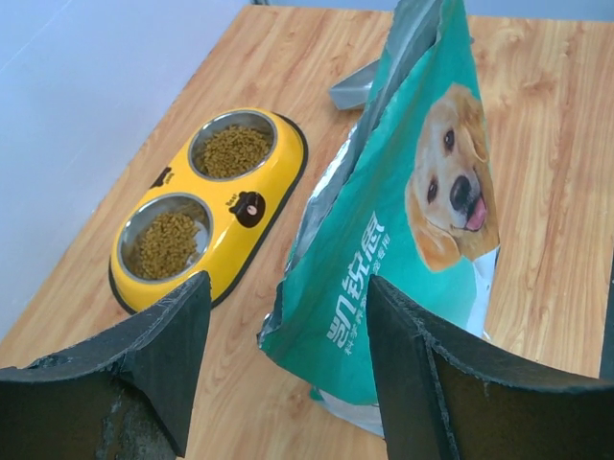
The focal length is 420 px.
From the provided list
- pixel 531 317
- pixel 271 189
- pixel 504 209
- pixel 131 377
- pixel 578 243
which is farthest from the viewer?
pixel 271 189

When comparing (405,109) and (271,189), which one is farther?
(271,189)

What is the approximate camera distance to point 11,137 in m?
0.518

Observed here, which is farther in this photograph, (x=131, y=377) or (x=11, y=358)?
(x=11, y=358)

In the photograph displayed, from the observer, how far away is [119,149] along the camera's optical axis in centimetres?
67.8

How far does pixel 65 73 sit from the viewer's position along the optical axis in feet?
1.845

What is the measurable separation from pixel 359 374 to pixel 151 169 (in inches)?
23.54

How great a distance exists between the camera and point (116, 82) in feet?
2.110

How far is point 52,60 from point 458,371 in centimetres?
64.8

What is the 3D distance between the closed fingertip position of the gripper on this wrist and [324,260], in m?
0.016

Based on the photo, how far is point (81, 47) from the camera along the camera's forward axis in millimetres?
573

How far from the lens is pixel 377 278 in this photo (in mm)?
140

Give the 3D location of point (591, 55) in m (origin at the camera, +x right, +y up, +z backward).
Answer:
(0.422, 0.260, -0.629)

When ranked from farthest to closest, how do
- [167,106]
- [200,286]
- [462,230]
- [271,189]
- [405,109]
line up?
[167,106], [271,189], [462,230], [405,109], [200,286]

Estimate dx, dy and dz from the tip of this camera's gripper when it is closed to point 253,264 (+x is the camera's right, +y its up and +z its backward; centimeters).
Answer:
(-6.5, -2.8, -40.5)

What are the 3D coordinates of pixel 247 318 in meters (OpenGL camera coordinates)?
(-0.074, -0.111, -0.516)

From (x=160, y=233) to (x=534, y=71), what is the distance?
1.984ft

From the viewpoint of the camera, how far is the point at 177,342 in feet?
0.330

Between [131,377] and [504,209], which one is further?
[504,209]

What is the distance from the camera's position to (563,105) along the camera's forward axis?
59.1cm

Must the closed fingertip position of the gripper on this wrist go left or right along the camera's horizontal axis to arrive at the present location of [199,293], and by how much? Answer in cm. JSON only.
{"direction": "left", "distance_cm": 2.6}

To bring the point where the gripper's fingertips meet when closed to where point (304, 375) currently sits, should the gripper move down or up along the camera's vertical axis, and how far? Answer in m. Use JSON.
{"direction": "down", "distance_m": 0.039}

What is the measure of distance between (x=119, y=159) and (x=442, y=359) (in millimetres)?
709

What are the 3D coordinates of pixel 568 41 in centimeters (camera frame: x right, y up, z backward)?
(40.3, 29.1, -65.2)

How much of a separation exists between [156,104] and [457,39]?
2.052 ft

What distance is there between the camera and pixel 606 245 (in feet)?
1.573

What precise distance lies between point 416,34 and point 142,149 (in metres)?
0.636
